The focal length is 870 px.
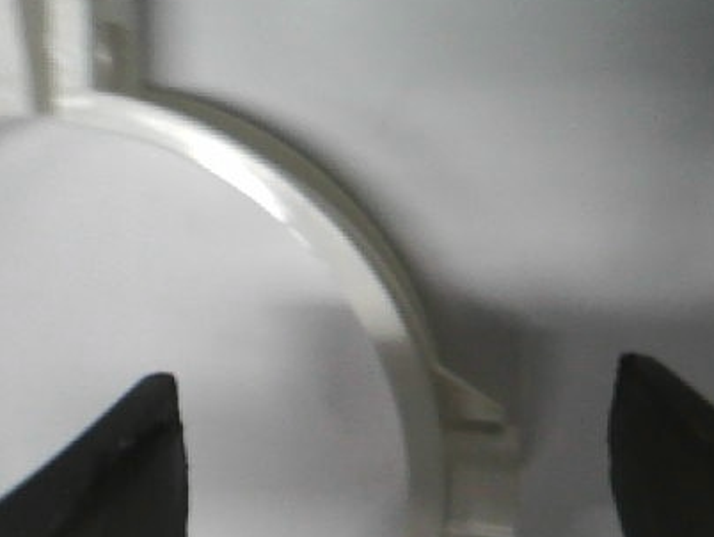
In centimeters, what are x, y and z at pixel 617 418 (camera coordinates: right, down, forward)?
(3.4, 1.9, 11.4)

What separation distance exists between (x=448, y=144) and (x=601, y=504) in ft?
0.22

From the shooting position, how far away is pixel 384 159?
144mm

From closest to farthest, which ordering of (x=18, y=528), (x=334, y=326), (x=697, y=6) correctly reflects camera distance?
1. (x=18, y=528)
2. (x=697, y=6)
3. (x=334, y=326)

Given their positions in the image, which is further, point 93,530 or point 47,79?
point 47,79

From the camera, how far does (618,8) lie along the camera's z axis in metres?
0.13

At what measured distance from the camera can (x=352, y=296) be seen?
0.13 meters

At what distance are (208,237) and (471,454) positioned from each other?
0.06 metres

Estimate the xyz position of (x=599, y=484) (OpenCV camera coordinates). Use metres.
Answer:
(0.041, 0.036, 0.152)

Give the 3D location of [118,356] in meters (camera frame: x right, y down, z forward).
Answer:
(-0.042, 0.015, 0.158)

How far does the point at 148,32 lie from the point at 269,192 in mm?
38

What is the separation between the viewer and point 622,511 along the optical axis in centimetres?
11.4

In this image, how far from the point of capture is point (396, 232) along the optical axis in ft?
0.48

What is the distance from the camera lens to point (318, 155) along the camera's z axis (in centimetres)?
14.6

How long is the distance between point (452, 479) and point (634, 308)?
4.0cm

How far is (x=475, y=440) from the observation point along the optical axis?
139mm

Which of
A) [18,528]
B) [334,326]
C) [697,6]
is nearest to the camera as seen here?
[18,528]

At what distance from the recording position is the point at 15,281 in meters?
0.16

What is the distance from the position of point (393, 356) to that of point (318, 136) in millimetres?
39

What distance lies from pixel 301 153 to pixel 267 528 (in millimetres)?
67

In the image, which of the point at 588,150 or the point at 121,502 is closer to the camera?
the point at 121,502

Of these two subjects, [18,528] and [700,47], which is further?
[700,47]

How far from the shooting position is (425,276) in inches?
5.82
